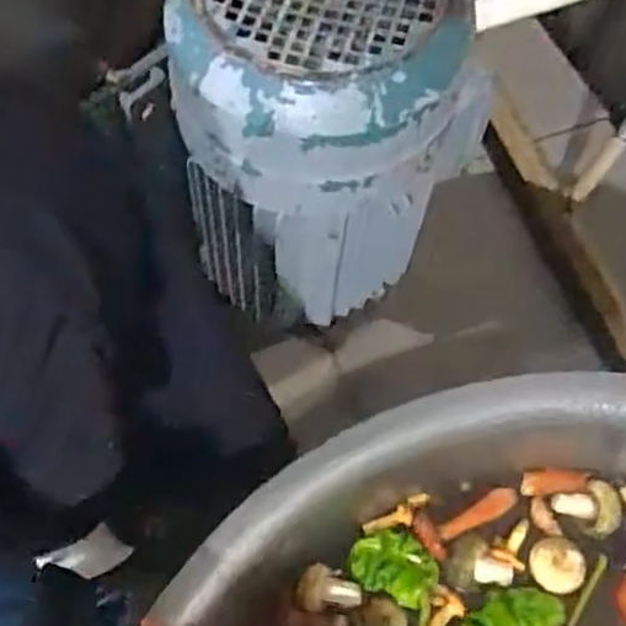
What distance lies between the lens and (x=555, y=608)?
0.46m

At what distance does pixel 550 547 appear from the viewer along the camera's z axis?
47.3 centimetres

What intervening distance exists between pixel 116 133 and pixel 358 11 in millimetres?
177

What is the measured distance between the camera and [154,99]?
1.713 ft

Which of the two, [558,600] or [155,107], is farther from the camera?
[155,107]

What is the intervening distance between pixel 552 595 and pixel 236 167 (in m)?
0.30

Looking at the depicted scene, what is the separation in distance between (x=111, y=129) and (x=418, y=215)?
8.61 inches

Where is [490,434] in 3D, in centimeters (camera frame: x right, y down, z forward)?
(10.2, 7.1, 47.3)

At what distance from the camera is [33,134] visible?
1.697 ft

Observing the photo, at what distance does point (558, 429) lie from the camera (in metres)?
0.48

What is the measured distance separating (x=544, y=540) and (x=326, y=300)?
0.22 meters

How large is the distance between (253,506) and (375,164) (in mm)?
191

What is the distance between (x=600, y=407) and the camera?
1.519 ft

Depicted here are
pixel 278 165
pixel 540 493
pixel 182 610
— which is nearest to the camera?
pixel 182 610

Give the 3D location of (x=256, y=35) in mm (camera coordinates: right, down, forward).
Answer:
(-29, -141, 426)

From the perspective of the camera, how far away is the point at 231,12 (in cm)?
43.2

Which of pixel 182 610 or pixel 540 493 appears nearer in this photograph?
pixel 182 610

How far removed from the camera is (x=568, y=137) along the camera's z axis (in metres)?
0.96

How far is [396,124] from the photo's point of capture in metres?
0.42

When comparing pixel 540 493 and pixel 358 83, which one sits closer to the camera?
pixel 358 83

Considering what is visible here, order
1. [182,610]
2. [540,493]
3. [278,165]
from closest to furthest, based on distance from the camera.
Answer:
[182,610] → [278,165] → [540,493]

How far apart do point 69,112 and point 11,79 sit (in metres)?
0.04

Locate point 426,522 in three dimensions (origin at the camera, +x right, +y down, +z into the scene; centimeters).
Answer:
(6.8, 12.5, 48.5)
